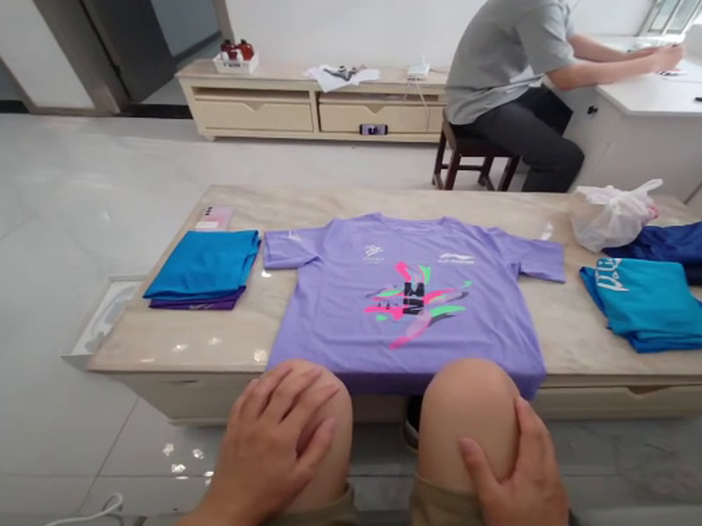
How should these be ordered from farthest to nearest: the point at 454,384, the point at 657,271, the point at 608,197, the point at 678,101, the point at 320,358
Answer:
the point at 678,101
the point at 608,197
the point at 657,271
the point at 320,358
the point at 454,384

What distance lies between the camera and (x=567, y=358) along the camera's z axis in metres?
0.707

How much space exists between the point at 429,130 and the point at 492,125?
96.2cm

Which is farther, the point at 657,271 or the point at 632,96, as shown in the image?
the point at 632,96

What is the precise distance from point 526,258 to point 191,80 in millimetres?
2046

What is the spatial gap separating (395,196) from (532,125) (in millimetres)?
622

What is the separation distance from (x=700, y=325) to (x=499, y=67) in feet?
3.843

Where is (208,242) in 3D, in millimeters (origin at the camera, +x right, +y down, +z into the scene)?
(-312, -62, 962)

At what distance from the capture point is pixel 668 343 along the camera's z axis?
2.281ft

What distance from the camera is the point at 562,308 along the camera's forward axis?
79.1 centimetres

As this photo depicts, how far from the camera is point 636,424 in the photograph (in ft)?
3.356

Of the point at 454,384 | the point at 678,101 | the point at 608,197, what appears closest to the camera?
the point at 454,384

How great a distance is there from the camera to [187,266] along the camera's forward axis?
89.0cm

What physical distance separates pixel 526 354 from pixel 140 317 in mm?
703

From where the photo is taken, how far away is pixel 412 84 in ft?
6.737

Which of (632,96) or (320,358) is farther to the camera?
(632,96)

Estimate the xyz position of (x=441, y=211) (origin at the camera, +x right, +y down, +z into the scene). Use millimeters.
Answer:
(245, -187, 1120)

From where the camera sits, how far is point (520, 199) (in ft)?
3.608

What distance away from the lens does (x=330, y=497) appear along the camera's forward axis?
435 mm

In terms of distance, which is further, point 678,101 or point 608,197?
point 678,101

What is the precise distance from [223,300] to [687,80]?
1553 millimetres

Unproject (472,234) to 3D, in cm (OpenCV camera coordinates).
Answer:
(29.3, -9.2, 99.0)

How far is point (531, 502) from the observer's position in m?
0.364
